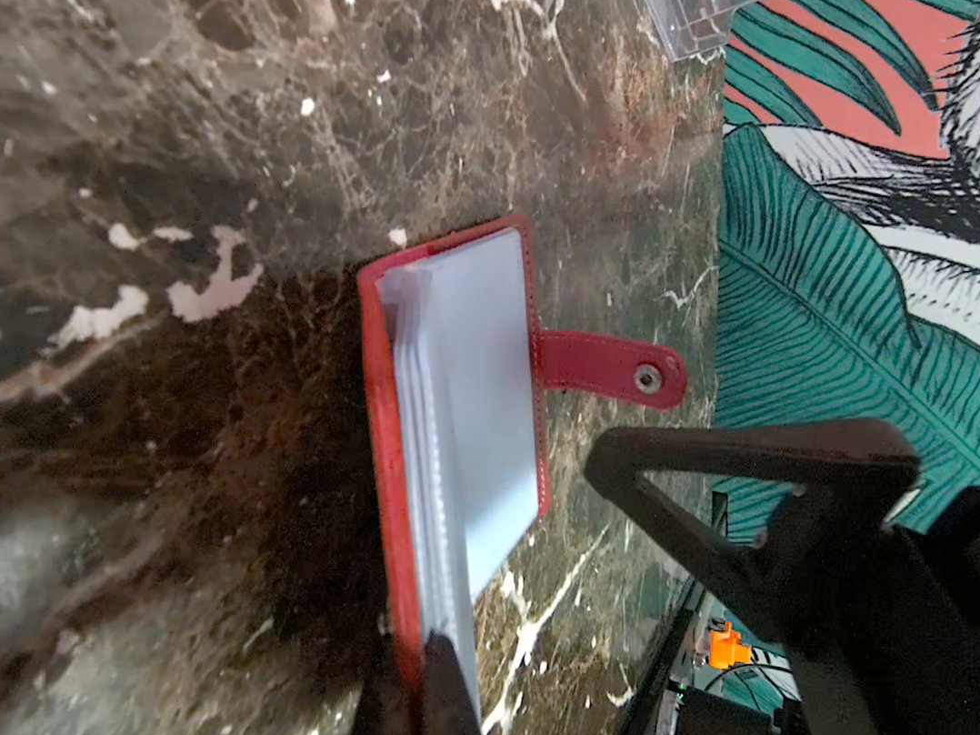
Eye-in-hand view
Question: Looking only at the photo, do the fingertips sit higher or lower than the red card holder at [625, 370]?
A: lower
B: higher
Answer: A: lower

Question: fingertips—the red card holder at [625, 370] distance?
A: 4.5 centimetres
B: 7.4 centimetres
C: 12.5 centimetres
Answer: C: 12.5 centimetres

